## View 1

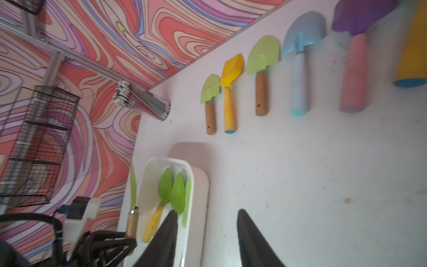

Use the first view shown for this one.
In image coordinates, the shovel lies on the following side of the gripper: right.
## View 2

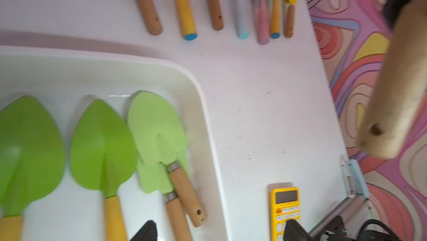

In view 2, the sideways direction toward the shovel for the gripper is left.
